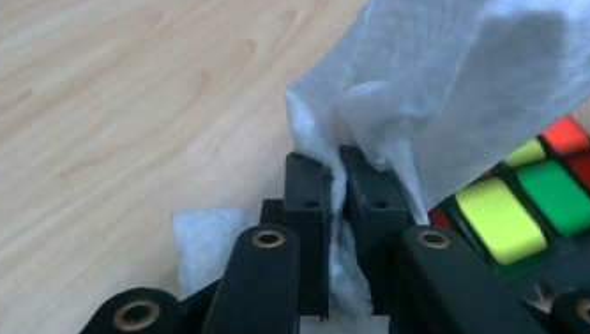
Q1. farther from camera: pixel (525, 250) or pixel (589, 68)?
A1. pixel (525, 250)

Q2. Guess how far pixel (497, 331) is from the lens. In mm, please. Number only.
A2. 50

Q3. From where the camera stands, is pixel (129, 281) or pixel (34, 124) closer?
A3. pixel (129, 281)

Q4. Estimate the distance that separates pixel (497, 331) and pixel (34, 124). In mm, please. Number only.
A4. 220

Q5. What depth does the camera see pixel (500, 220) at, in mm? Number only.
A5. 92

